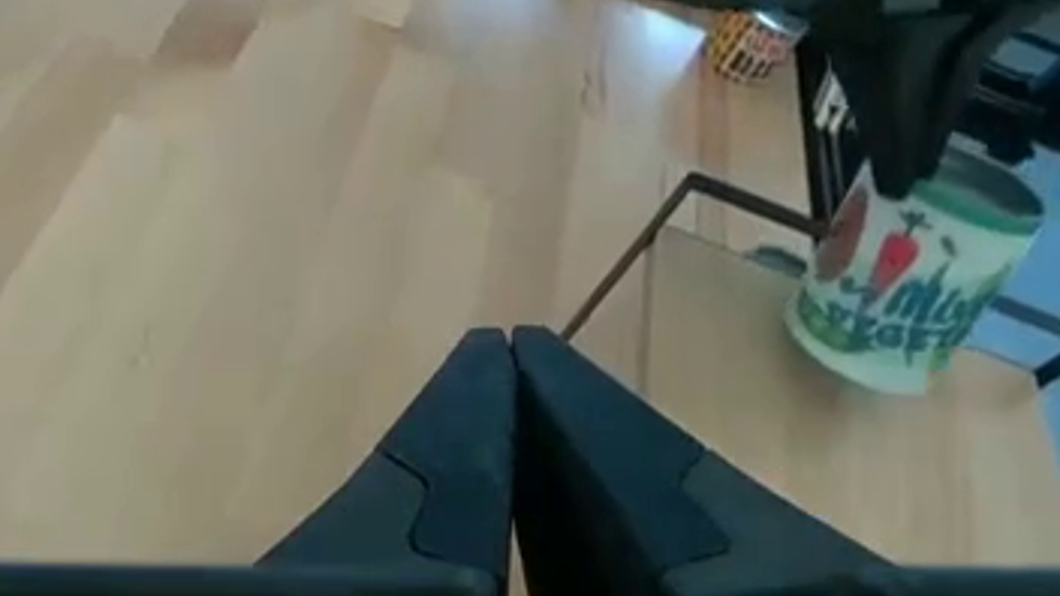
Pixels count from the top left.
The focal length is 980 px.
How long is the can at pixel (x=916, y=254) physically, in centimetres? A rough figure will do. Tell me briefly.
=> From one end to the other, the can at pixel (x=916, y=254) is roughly 10 centimetres.
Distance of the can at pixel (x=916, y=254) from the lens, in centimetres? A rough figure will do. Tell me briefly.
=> In camera coordinates, the can at pixel (x=916, y=254) has a depth of 35 centimetres.
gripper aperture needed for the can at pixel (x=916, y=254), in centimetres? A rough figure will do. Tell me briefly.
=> The can at pixel (x=916, y=254) is approximately 6 centimetres in width.
